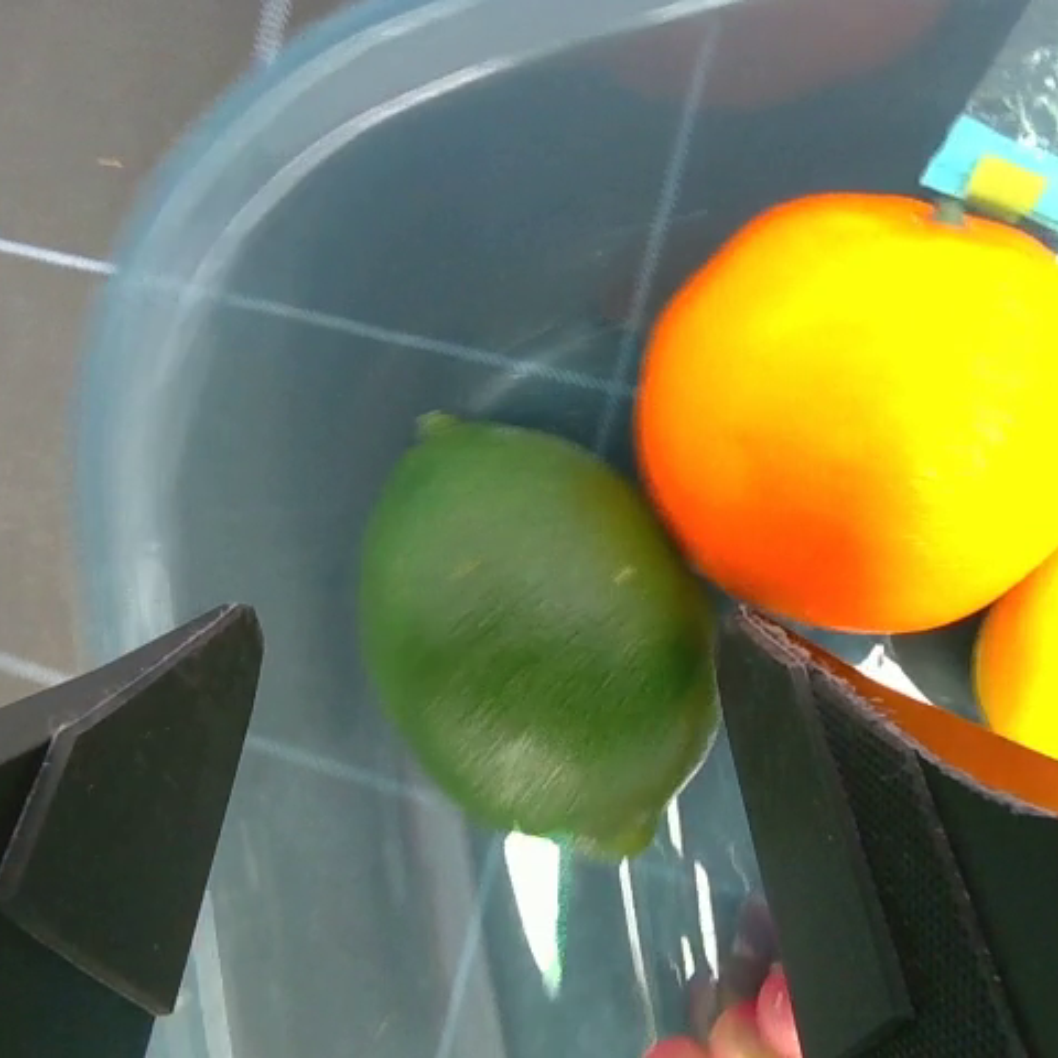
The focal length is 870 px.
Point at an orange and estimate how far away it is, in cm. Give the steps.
Pixel: (876, 413)
Edge pixels: (819, 624), (932, 212)
Size in pixels = √((932 − 819)² + (624 − 212)²) = 427 px
Actual size ≈ 7.0 cm
Depth = focal length × actual size ÷ size in pixels = 870 × 7.0 ÷ 427 = 14.3 cm
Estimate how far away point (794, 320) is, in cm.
13.5
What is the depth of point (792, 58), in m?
0.192
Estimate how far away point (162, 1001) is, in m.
0.110
